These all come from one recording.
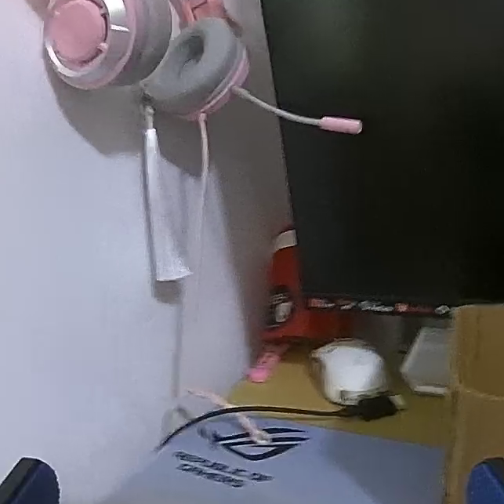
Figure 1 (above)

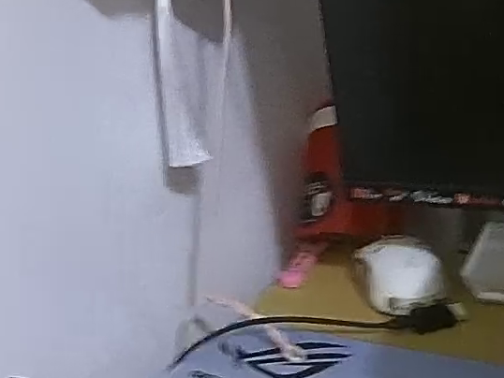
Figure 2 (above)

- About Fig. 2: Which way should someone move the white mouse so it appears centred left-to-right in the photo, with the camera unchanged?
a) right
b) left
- b
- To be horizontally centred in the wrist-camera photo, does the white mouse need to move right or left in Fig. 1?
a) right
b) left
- b
